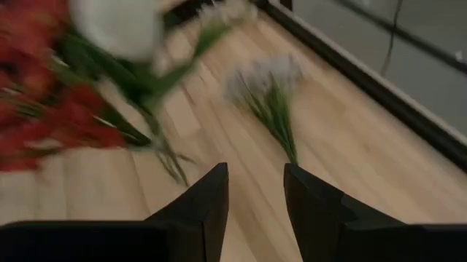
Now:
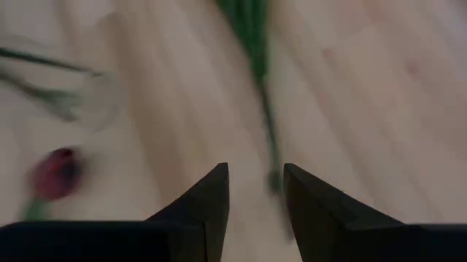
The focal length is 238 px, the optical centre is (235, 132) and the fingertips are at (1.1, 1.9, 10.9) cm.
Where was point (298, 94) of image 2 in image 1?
[314, 165]
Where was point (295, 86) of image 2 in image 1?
[312, 161]
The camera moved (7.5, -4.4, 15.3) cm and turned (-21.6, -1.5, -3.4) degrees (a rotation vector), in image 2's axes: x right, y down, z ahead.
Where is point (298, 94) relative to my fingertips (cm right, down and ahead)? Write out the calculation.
Match in image 1: (314, 165)
Lens distortion: small
With the camera's turn undone = (314, 165) rotated by (21.6, 1.5, 3.4) degrees = (323, 79)
Parallax in x = 323 - 298 = 25 px
Pixels from centre = 323 - 235 = 88 px
Depth = (focal length · move right - pixels from centre · move ahead) / parallax = (238 · 7.5 - 88 · 15.3) / 25 = (1785 - 1346.4) / 25 = 438.6 / 25 = 17.5 cm
Right of the camera = (x - centre x) · depth / focal length = (298 - 235) · 17.5 / 238 = 4.6 cm
Down from the camera = (y - centre y) · depth / focal length = (94 - 132) · 17.5 / 238 = -2.8 cm
From the fingertips = (right, down, depth) - fingertips = (4.6, -2.8, 17.5) - (1.1, 1.9, 10.9) = (3.5, -4.7, 6.6) cm
Between the fingers? no
